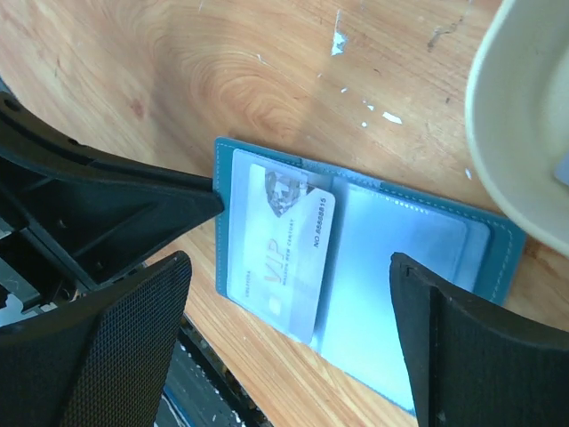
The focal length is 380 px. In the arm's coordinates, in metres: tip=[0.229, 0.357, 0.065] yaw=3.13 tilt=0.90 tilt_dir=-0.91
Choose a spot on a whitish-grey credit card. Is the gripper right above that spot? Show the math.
Whitish-grey credit card: pixel (281, 230)
Spot straight below the gripper: (343, 240)
Gap right in the picture ~ -0.035 m
Gap up in the picture ~ 0.000 m
Picture right, in the arm's axes = (cos(yaw), sin(yaw)) = (cos(3.13), sin(3.13)) = (-1.000, 0.012)
Picture up, in the arm's axes = (-sin(yaw), cos(yaw)) = (-0.012, -1.000)
Move = gap right * picture right + gap up * picture up = -0.035 * (-1.000, 0.012) + 0.000 * (-0.012, -1.000) = (0.035, 0.000) m
Goal = tip + move = (0.229, 0.357) + (0.035, 0.000) = (0.264, 0.357) m
Length of the move = sqrt(0.035**2 + 0.000**2) = 0.035 m
Lined up (within 0.02 m)? 0.035 >= 0.02, so no
